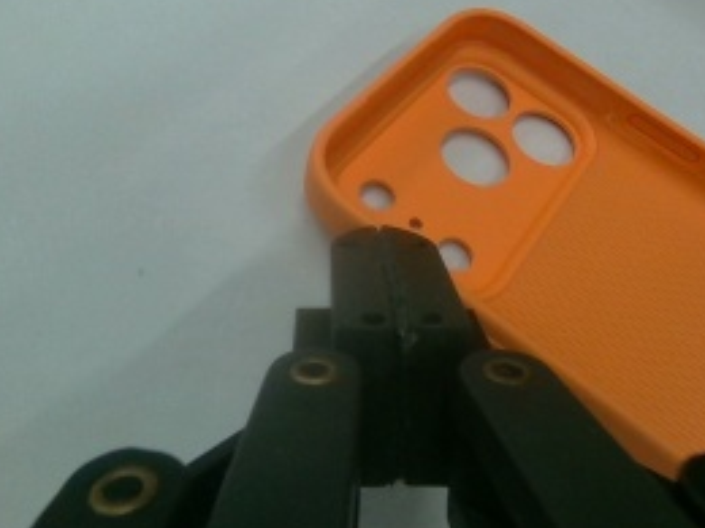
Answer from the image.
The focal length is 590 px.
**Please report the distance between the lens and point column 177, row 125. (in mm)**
Roughly 129 mm.

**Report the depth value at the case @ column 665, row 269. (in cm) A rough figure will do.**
The case @ column 665, row 269 sits about 12 cm away.

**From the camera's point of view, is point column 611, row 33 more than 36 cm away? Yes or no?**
no

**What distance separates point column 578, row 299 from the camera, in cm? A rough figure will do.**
12 cm from the camera.

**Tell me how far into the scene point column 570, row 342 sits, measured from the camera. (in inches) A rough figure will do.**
Looks like 4 in.

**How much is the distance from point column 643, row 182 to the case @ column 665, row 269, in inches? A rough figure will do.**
Around 1 in.

